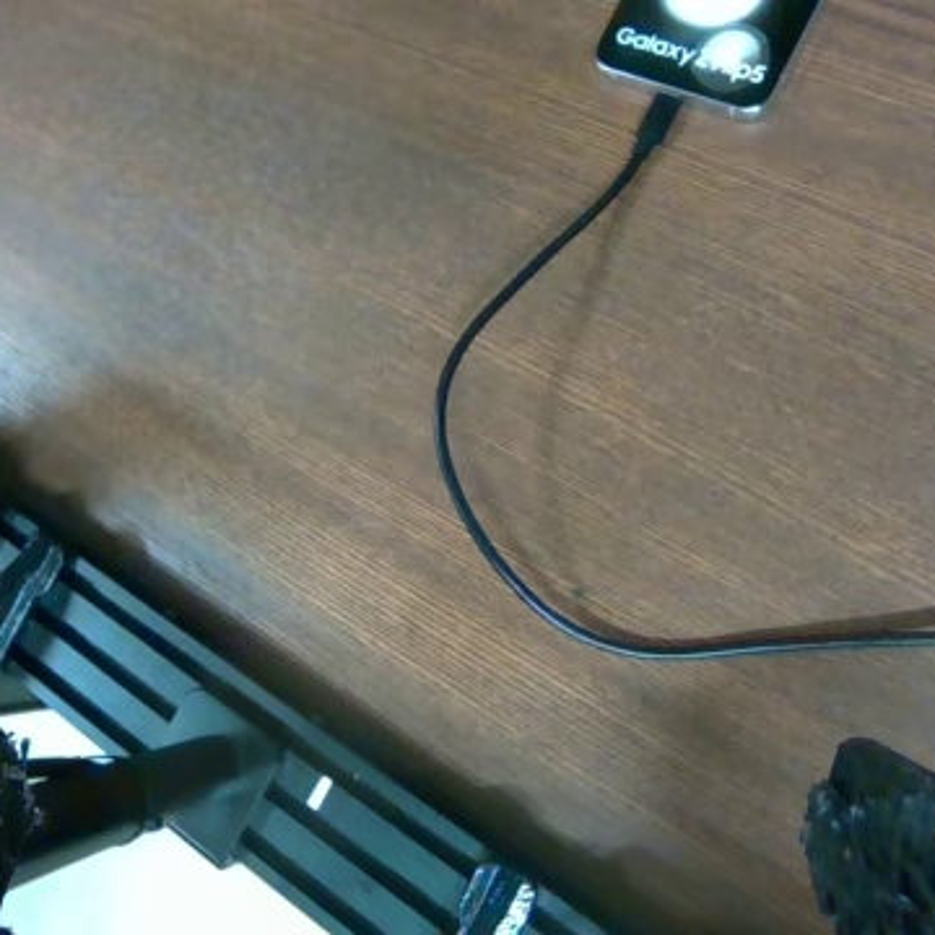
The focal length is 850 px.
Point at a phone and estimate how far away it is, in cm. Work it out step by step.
Position in the image: (702, 48)
Edge pixels: (598, 58), (790, 58)
Apparent span = 790 - 598 = 192 px
Physical span ≈ 7.1 cm
Distance = focal length · physical span / apparent span = 850 · 7.1 / 192 = 31.4 cm
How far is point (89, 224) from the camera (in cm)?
40.5
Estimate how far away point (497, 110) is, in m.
0.348
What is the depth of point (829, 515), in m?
0.287
